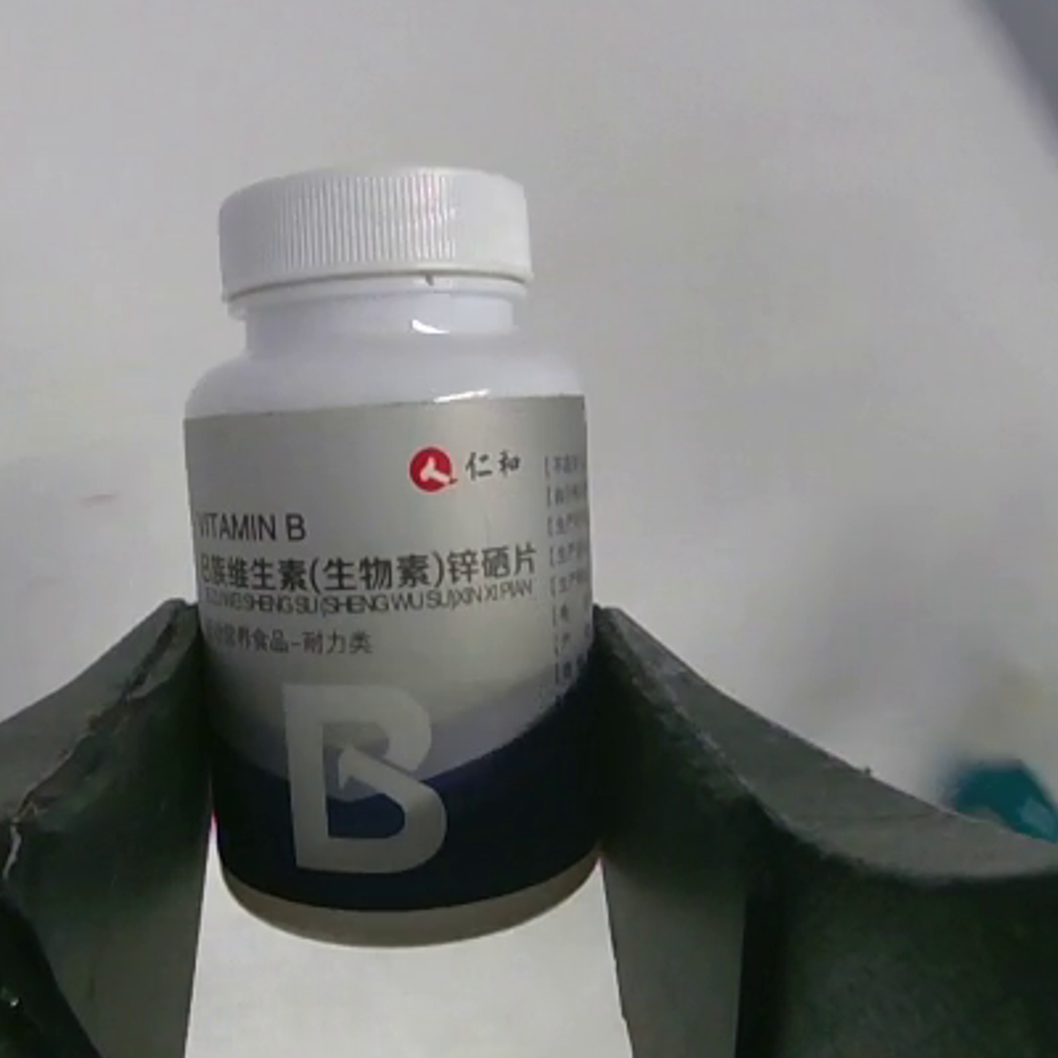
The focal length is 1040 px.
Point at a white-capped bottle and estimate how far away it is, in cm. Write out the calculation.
Position in the image: (387, 453)
Endpoints: (369, 167), (415, 944)
Size in pixels = sqrt((415 - 369)^2 + (944 - 167)^2) = 778 px
True size: about 8.5 cm
Depth = focal length * true size / size in pixels = 1040 * 8.5 / 778 = 11.4 cm
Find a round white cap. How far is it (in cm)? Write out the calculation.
Position in the image: (329, 223)
Endpoints: (219, 238), (528, 219)
Size in pixels = sqrt((528 - 219)^2 + (238 - 219)^2) = 310 px
True size: about 3.6 cm
Depth = focal length * true size / size in pixels = 1040 * 3.6 / 310 = 12.1 cm
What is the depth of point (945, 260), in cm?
52.6
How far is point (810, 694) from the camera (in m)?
0.386
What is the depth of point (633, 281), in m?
0.413
